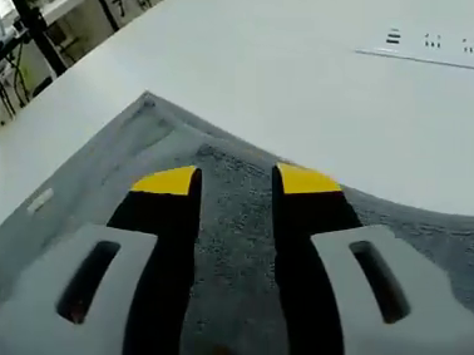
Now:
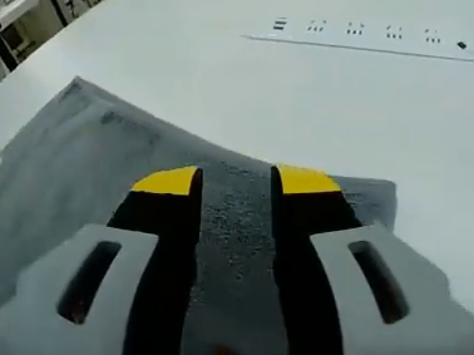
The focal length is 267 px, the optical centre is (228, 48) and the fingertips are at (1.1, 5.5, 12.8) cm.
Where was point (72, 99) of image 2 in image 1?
[146, 121]
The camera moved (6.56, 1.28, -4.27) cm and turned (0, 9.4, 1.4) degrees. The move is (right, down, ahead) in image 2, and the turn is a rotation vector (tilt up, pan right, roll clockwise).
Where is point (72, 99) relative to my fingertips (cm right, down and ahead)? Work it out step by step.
In image 1: (146, 121)
Lens distortion: too large to triangulate
Depth by eye: about 27.8 cm
Right of the camera: about -19.0 cm
Down from the camera: about 6.2 cm
Offset = (right, down, depth) - fingertips = (-19.0, 6.2, 27.8) - (1.1, 5.5, 12.8) = (-20.1, 0.7, 15.0) cm
Between the fingers? no
